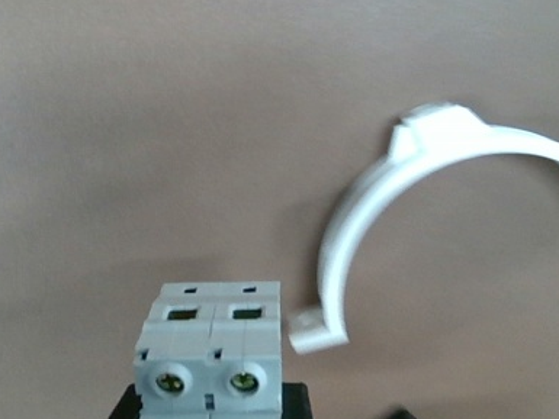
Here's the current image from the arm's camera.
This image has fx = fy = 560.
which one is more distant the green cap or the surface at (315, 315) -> no green cap in view
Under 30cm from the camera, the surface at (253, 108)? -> yep
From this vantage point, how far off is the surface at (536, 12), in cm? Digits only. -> 20.0
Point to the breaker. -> (211, 415)
